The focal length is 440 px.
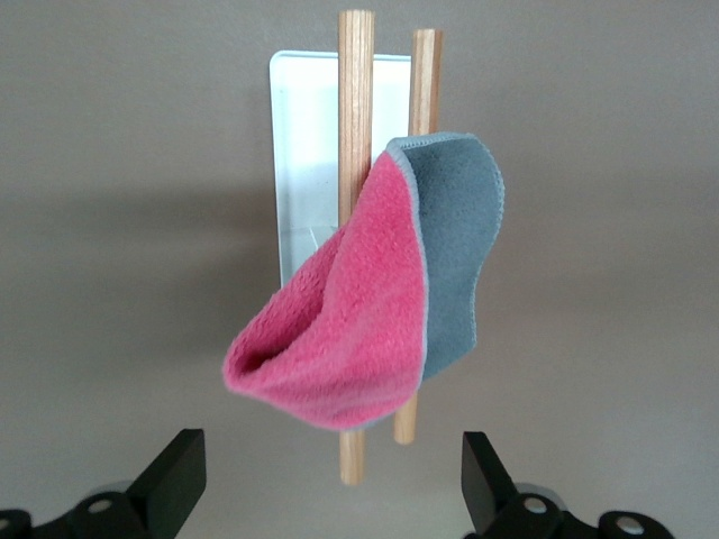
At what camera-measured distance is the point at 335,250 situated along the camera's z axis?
0.181 metres

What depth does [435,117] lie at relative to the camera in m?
0.219

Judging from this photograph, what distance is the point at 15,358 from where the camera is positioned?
311 mm

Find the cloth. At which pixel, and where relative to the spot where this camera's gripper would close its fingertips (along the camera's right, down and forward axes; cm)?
[365,326], offset (1.1, -4.1, 1.7)

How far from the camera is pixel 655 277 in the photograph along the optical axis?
405 mm

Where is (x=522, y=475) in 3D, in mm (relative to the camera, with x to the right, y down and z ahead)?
(169, 213, 457)

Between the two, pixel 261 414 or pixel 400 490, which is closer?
pixel 261 414

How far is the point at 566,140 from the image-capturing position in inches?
13.46

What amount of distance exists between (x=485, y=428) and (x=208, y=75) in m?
0.384

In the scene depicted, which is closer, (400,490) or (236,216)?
(236,216)

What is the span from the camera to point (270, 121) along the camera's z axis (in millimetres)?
293

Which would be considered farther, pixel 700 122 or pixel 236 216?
pixel 700 122

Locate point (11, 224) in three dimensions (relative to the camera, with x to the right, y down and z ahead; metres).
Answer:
(-0.230, -0.033, 0.282)

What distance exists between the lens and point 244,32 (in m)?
0.273

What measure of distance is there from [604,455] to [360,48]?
493 millimetres

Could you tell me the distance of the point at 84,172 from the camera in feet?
0.922

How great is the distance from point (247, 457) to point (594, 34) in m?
0.439

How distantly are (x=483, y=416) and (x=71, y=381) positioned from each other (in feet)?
1.158
